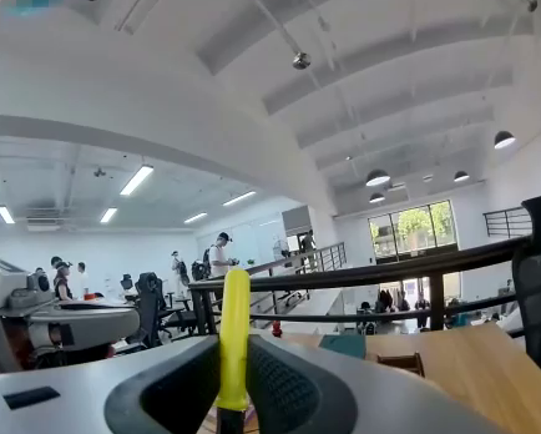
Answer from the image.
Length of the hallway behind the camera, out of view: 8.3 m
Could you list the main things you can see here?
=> I can see a yellow-handled tool in a dark gripper, railings, a wooden surface, office chairs, several people, ceiling lights and a large window.
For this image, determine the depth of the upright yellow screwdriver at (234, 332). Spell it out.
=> Ten centimetres
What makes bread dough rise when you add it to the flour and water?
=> Yeast
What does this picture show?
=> It shows a gripper holding a yellow-handled tool upright in a large, white workspace with people in the background.
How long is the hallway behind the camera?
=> 8.3 m
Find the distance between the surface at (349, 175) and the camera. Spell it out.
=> Six hundred forty-four centimetres
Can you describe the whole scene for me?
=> This is a bright, white indoor workspace with a high, curved ceiling and hanging lamps. In front, a dark gripper holds an upright object with a yellow handle near a black railing and a wooden surface. People and office chairs are visible to the left, and a large window shows green leaves outside.
